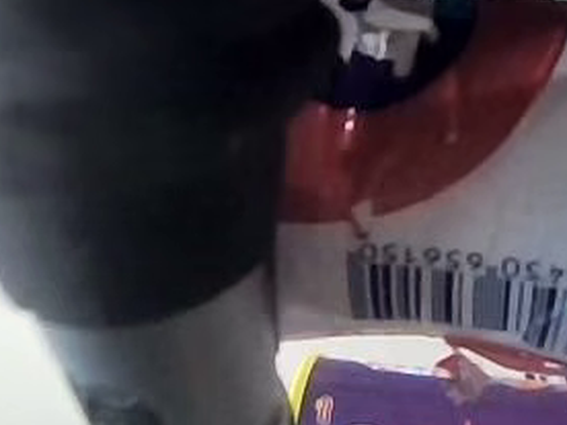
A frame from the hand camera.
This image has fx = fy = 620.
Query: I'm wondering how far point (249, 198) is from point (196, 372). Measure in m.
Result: Roughly 0.025 m in a straight line.
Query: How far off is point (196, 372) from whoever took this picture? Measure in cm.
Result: Somewhere near 8.3 cm.
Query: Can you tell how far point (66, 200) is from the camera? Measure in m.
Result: The depth is 0.067 m.
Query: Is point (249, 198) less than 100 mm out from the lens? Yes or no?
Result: Yes.
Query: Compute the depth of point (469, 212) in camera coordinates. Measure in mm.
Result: Roughly 98 mm from the viewpoint.
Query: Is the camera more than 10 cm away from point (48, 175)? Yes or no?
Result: No.
